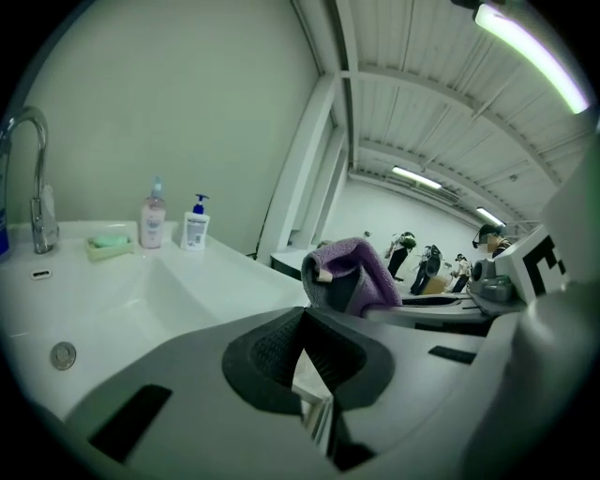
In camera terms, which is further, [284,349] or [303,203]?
[303,203]

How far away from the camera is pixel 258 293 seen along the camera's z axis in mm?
286

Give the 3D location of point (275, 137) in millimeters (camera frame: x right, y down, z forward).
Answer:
(-206, -771, 934)

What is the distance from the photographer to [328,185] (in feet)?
6.944

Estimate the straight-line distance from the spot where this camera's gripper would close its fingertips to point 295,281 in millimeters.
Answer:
259

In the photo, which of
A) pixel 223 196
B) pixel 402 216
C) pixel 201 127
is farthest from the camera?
pixel 402 216

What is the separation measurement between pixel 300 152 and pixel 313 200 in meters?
1.046

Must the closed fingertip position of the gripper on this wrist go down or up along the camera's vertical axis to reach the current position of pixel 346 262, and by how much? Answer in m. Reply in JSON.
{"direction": "up", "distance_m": 0.030}

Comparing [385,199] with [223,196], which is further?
[385,199]

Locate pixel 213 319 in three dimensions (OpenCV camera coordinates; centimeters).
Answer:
(-14.5, 13.2, 19.0)

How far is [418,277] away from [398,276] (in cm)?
68.5

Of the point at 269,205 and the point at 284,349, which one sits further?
the point at 269,205

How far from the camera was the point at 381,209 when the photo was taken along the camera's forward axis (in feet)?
11.980

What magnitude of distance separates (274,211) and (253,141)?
2.033 ft

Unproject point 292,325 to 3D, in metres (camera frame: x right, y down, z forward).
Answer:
(-0.007, 0.059, 0.086)

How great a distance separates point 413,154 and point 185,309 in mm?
3664

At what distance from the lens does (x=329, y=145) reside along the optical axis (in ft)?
6.661

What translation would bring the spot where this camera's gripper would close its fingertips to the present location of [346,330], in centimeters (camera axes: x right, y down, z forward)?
(1.6, -0.2, -4.2)

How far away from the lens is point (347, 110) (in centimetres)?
164.7

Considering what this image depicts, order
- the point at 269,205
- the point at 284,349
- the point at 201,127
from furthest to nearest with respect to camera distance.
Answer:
1. the point at 269,205
2. the point at 201,127
3. the point at 284,349

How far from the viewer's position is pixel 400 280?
11.157 feet

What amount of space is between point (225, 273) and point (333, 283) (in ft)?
0.950

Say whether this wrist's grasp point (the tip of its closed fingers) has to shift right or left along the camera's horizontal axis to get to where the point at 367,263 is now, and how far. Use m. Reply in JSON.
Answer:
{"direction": "right", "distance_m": 0.055}

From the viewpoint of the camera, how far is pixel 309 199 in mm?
2158

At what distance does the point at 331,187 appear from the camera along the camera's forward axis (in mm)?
2874

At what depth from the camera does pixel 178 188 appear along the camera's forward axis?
48.7 cm

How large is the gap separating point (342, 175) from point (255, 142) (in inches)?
108.92
